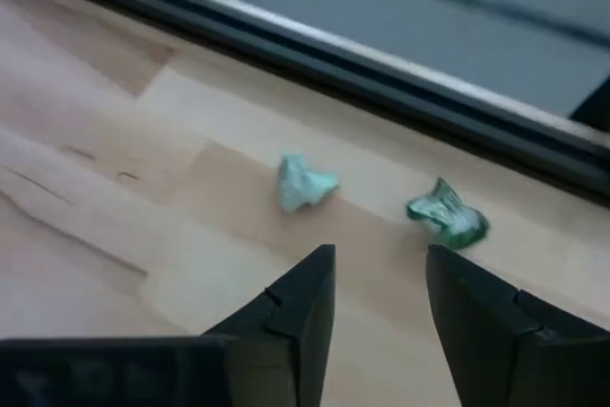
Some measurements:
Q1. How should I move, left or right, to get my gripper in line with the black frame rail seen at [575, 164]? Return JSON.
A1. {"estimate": "right"}

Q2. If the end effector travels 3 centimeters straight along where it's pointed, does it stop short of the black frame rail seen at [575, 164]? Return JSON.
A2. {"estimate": true}

